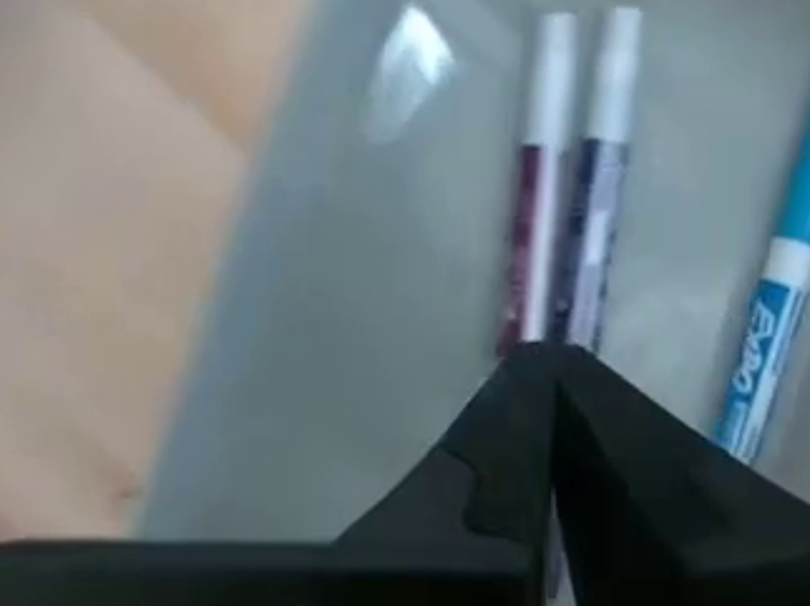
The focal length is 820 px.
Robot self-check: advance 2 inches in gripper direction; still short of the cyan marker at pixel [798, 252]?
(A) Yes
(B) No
A
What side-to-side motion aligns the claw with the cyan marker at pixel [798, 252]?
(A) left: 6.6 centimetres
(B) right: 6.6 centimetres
B
